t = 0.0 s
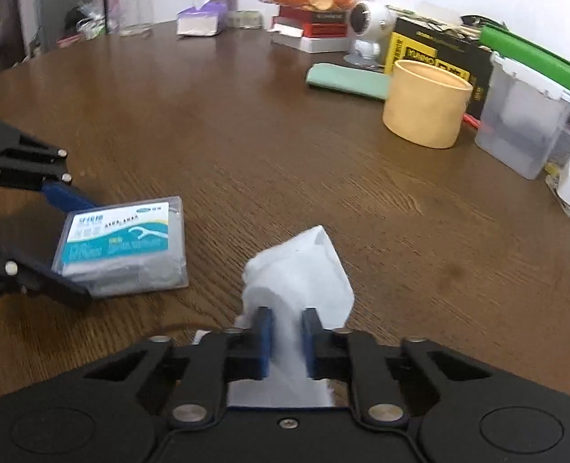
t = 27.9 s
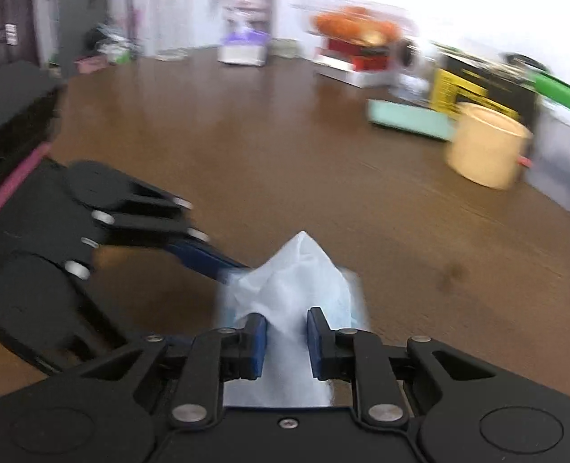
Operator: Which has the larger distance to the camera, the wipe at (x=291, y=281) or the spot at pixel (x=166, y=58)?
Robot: The spot at pixel (x=166, y=58).
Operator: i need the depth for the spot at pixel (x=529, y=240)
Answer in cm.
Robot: Approximately 28.1 cm.
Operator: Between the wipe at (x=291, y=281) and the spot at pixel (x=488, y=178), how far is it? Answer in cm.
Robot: Approximately 31.6 cm.
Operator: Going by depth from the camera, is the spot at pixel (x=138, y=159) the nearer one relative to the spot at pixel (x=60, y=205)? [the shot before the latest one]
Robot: No.
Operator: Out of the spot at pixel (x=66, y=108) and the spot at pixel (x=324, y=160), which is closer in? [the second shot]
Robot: The spot at pixel (x=324, y=160).
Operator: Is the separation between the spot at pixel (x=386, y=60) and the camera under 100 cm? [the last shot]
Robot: Yes.
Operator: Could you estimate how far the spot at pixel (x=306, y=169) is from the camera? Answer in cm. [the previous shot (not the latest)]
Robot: Approximately 28.3 cm.
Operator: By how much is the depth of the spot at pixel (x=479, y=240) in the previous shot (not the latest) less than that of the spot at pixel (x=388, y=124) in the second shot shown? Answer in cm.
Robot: 20.8 cm.
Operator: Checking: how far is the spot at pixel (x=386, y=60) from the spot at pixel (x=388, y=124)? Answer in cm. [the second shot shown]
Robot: Approximately 29.7 cm.
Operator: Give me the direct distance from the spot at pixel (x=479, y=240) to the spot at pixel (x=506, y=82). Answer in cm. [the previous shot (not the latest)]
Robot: Approximately 20.5 cm.
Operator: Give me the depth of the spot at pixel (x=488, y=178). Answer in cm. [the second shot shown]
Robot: Approximately 34.7 cm.
